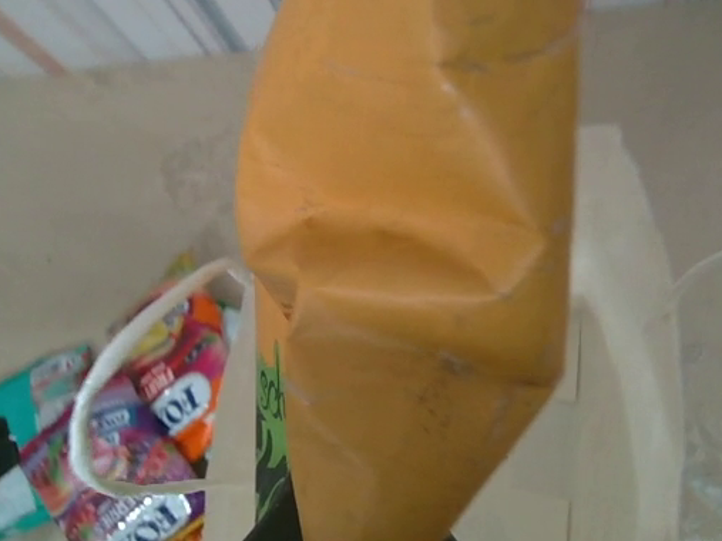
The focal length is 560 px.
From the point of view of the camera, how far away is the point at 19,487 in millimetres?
498

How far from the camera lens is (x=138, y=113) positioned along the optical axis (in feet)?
2.102

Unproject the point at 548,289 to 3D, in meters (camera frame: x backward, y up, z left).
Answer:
(-0.068, -0.002, -0.023)

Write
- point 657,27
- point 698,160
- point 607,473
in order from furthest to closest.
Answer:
point 657,27
point 698,160
point 607,473

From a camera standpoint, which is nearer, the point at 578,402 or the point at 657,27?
the point at 578,402

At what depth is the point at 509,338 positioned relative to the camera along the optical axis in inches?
2.64

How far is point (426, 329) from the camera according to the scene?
6.8cm

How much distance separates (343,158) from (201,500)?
1.449ft

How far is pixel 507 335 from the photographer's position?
0.220ft

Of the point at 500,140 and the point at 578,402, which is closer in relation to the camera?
the point at 500,140

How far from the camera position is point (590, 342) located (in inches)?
16.91

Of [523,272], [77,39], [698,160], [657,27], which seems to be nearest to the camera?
[523,272]

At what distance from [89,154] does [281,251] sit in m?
0.654

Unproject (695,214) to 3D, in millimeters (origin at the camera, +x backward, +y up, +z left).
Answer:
(-435, 44, -258)

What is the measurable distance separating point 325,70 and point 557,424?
0.400 metres

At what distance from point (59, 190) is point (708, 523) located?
68.5 cm

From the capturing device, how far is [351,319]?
2.78 inches

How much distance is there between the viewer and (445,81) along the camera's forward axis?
6.7 cm

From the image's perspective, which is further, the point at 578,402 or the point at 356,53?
the point at 578,402

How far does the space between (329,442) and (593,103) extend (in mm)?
493

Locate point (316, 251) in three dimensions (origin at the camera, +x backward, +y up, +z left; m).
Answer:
(-0.077, 0.003, 0.006)

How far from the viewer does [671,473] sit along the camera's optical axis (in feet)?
1.279
